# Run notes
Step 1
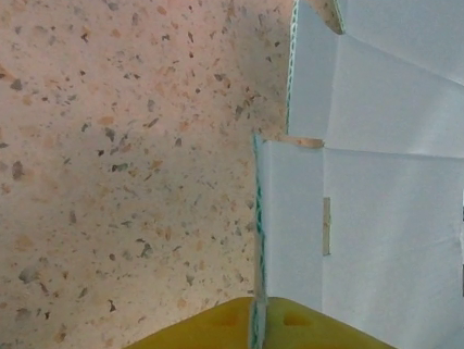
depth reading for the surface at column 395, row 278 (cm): 19
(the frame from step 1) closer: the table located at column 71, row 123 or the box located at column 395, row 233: table
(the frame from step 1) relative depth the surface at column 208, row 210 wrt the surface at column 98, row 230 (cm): 2
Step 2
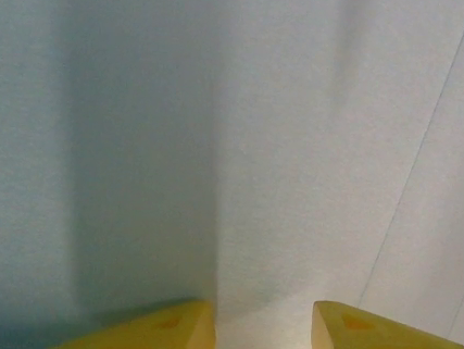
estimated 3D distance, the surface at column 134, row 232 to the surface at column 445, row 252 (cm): 9
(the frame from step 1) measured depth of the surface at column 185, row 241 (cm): 12
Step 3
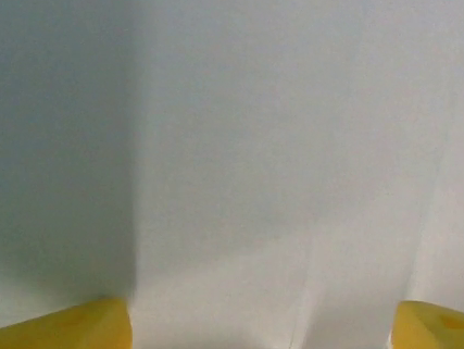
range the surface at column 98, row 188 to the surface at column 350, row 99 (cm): 7
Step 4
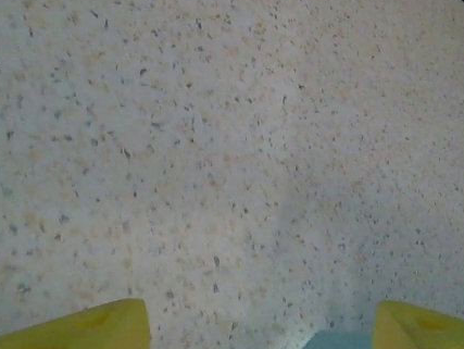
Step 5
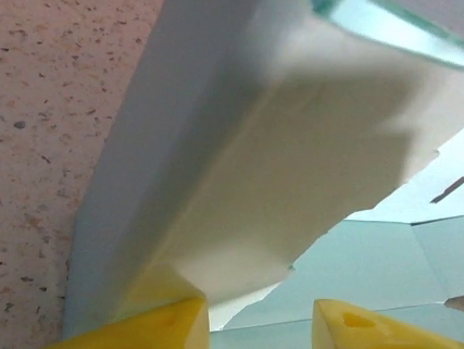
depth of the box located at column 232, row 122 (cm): 5
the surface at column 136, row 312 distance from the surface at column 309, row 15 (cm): 6
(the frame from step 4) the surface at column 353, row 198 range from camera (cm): 26
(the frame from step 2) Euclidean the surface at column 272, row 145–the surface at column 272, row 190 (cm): 1
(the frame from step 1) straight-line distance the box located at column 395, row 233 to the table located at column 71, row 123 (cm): 15
